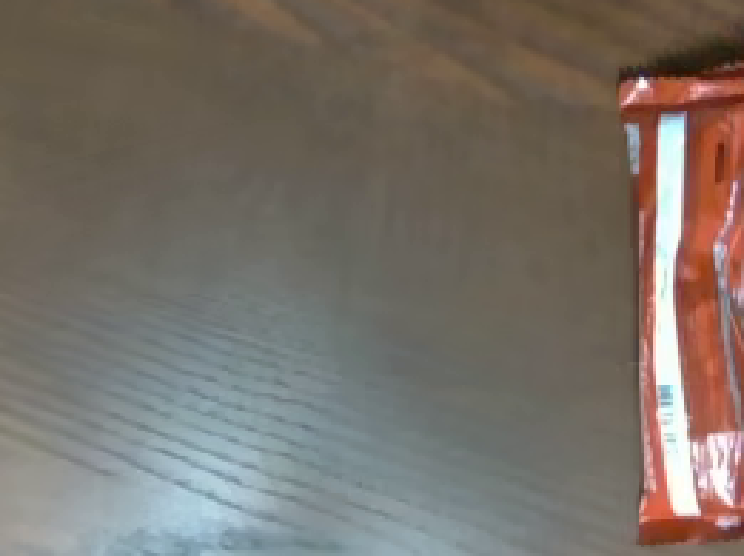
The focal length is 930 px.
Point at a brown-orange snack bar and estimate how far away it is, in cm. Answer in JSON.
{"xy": [691, 115], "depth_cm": 33.6}
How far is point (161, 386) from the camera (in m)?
0.357
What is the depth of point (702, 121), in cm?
33.5
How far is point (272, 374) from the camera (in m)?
0.358
